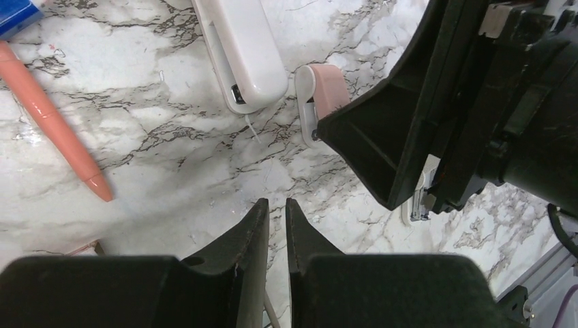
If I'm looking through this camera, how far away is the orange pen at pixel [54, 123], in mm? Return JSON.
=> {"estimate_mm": 154}
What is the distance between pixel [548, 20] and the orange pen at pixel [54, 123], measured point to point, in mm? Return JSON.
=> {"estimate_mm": 213}
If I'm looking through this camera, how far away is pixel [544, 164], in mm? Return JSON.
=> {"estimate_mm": 104}
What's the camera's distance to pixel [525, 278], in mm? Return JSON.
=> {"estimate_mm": 473}
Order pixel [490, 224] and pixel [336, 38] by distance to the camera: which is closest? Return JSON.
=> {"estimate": "pixel [336, 38]"}
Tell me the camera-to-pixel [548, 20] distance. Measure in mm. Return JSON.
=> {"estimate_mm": 85}
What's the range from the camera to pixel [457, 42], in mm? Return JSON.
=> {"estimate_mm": 99}
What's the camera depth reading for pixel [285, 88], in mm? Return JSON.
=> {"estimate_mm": 181}
